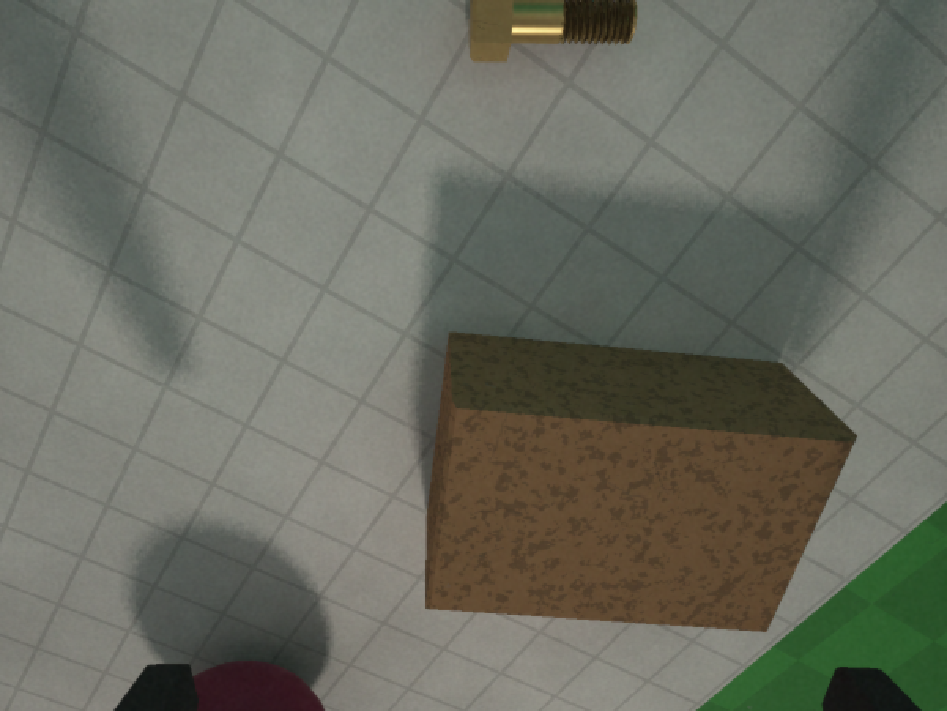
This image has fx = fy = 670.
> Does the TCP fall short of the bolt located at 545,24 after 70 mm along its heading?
No
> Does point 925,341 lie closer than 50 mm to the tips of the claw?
No
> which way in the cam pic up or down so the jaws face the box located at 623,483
Up
